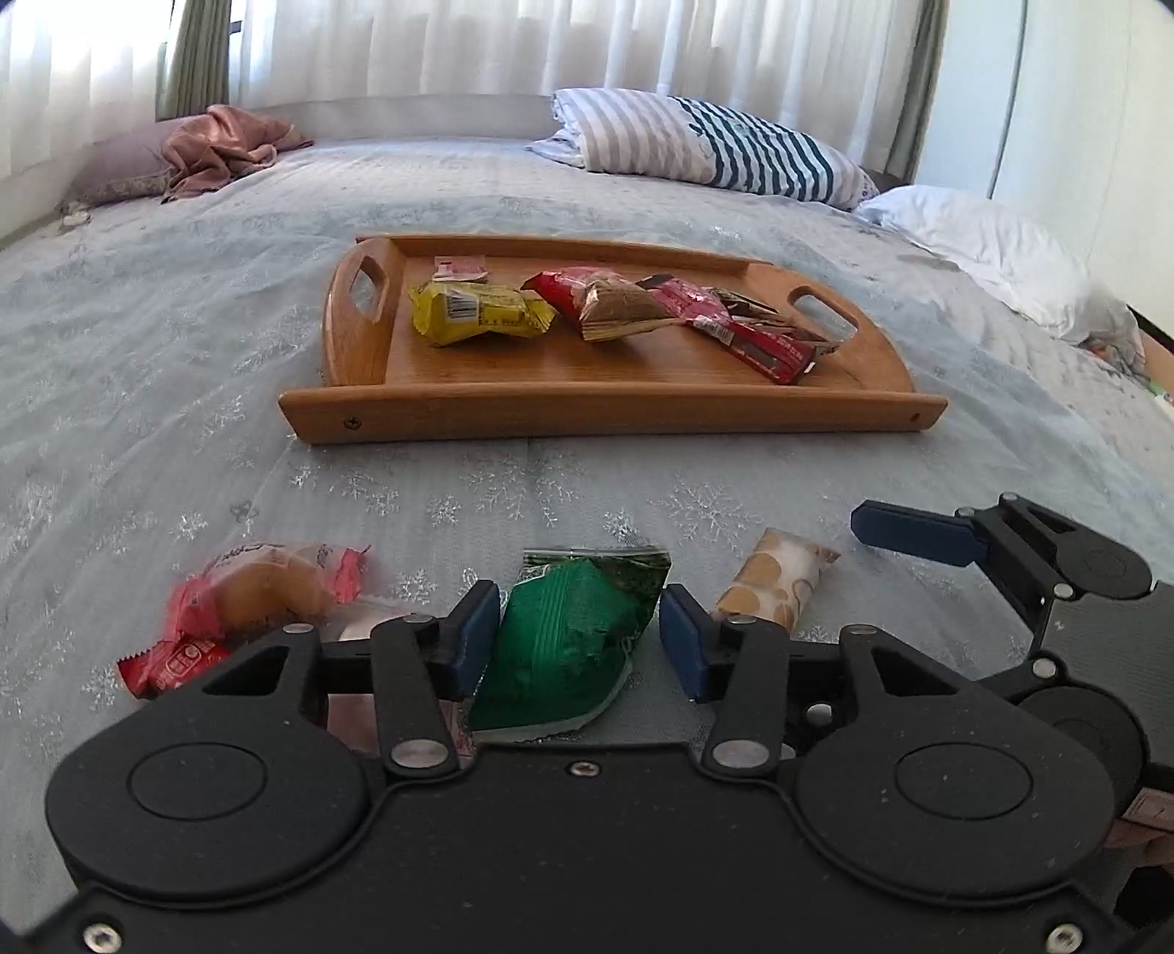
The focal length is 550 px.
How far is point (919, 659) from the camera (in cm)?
7.9
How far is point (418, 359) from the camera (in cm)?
27.3
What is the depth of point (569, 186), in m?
0.83
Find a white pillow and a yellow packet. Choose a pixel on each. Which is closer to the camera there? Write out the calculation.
White pillow: at (1012, 256), depth: about 88.6 cm
Yellow packet: at (450, 312), depth: about 27.6 cm
Compare the depths: 27.6 < 88.6
Closer: yellow packet
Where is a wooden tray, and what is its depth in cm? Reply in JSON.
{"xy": [360, 402], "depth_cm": 21.0}
